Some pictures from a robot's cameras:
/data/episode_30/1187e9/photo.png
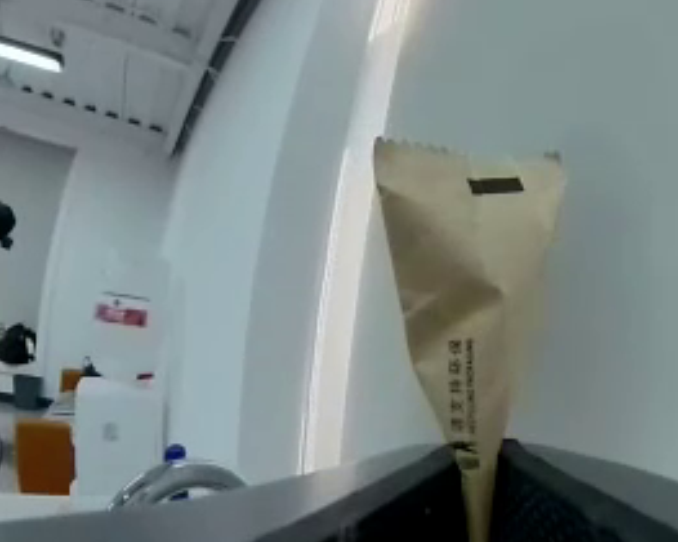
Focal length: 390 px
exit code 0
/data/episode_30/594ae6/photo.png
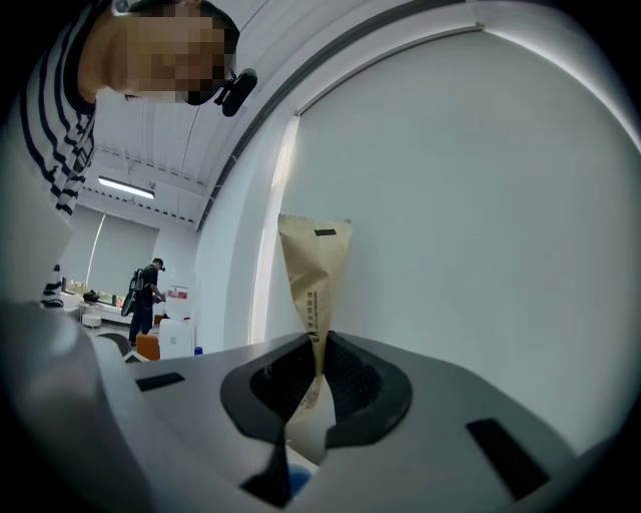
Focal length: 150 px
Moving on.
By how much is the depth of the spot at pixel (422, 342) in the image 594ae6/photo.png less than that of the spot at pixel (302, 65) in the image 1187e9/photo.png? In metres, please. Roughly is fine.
0.42 m.
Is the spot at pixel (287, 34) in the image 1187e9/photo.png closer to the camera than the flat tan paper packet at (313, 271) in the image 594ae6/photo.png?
No.
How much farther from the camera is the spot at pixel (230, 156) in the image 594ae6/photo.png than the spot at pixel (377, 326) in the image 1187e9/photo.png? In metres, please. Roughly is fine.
0.84 m.
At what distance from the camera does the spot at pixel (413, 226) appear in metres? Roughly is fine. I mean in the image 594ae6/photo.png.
0.29 m.
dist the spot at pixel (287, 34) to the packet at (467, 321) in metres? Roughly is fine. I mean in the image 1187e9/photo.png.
0.96 m.
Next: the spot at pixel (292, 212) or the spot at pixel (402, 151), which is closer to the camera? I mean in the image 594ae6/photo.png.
The spot at pixel (402, 151).
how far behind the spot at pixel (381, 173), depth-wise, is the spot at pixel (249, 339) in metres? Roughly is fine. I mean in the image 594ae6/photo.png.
0.16 m.
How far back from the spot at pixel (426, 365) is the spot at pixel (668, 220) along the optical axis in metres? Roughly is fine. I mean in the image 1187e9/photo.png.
0.14 m.
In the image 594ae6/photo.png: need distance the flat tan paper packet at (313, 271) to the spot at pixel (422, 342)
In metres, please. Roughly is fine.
0.27 m.
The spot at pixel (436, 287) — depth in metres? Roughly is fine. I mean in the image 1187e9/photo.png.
0.09 m.
